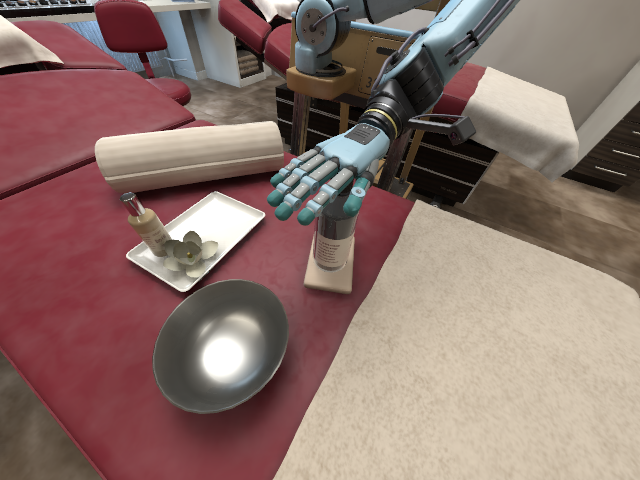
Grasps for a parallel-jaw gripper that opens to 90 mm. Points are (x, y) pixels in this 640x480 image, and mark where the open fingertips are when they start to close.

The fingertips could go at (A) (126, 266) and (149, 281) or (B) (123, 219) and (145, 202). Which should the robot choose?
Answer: B

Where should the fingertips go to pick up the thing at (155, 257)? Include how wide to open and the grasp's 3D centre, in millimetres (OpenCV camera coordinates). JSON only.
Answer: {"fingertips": [[120, 219], [157, 209]], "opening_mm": 54, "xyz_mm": [-300, -43, 391]}

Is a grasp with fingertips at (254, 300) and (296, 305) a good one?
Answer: No

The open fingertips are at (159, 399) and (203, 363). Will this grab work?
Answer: Yes

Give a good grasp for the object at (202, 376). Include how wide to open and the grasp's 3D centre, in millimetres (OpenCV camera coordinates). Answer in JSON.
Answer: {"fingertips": [[233, 368], [236, 421]], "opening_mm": 58, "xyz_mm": [-107, 192, 296]}

